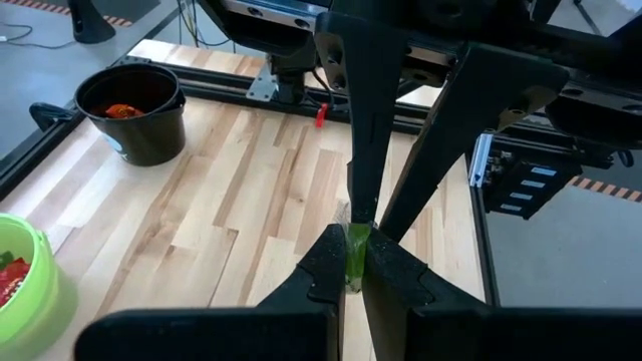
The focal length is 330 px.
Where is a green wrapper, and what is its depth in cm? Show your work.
Pixel: (357, 231)
Edge pixels: (356, 224), (356, 292)
Span in pixels = 292 − 224 = 68 px
Actual span ≈ 2.0 cm
Distance = focal length × actual span ÷ span in pixels = 330 × 2.0 ÷ 68 = 9.7 cm
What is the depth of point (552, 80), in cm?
8.9
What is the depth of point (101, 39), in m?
2.36
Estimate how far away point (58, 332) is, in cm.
37.4
